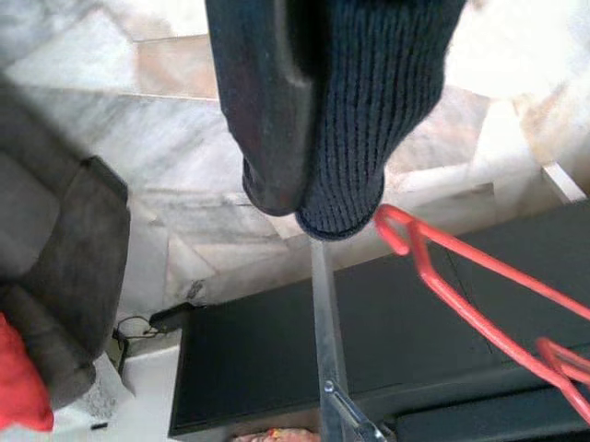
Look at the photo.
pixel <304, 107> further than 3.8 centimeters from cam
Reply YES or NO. YES
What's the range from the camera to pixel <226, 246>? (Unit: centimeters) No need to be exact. That's 100 centimeters.
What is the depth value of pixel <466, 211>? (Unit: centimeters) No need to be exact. About 97 centimeters from the camera.
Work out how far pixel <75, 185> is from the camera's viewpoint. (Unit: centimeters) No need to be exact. Looks like 65 centimeters.
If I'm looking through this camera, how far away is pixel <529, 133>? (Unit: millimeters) Its depth is about 819 millimeters.
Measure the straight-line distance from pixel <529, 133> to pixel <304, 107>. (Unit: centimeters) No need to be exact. I'd say 92 centimeters.
